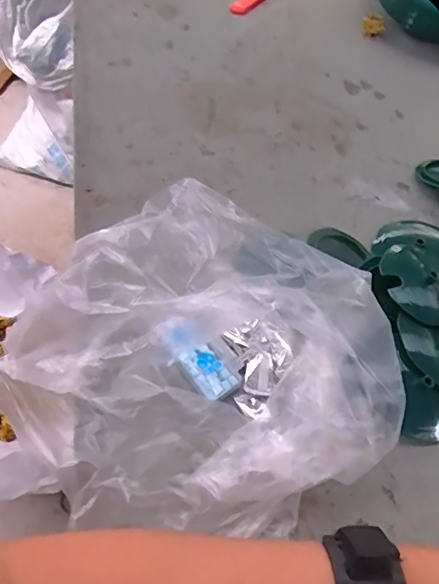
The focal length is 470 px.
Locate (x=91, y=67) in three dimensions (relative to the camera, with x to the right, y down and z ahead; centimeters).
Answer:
(-14.9, -26.2, 53.1)

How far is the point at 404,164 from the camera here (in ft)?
1.650

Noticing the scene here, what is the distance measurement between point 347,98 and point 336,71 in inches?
2.01

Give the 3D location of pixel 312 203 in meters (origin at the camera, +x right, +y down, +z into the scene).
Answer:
(0.092, -0.088, 0.467)

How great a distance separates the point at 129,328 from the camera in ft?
0.940

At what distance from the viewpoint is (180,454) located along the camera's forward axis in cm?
31.8

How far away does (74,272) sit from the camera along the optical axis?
11.43 inches

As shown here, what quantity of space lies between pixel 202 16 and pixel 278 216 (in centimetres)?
33.3

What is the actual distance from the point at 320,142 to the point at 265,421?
1.086 ft

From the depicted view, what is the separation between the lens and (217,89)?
53.7 cm

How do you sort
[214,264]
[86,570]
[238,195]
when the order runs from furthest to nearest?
1. [238,195]
2. [214,264]
3. [86,570]

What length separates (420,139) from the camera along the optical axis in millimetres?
526

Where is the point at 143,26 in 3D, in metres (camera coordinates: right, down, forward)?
(-0.095, -0.334, 0.573)

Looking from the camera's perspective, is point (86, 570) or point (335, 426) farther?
point (335, 426)

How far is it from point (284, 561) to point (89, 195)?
1.128ft

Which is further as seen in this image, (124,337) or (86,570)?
(124,337)

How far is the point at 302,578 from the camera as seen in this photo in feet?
0.830

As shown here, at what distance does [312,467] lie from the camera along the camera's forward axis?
0.927 ft

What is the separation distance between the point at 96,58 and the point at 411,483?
20.96 inches

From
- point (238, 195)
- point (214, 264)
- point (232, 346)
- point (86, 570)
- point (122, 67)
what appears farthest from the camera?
point (122, 67)

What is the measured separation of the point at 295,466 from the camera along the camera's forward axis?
283 mm

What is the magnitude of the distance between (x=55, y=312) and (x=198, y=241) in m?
0.101
